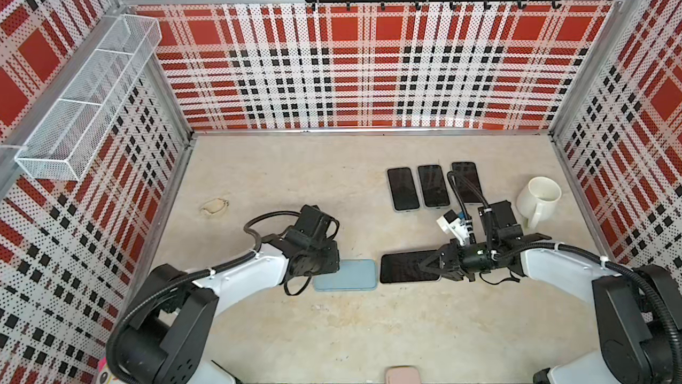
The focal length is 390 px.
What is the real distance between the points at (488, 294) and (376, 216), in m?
0.331
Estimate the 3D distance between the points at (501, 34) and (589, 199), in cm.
53.3
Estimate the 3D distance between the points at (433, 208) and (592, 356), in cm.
54.0
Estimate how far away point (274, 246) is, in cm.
65.7
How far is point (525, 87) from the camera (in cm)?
116.4
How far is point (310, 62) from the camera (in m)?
1.094
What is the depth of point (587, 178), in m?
1.128
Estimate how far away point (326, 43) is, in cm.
104.7
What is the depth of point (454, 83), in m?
1.163
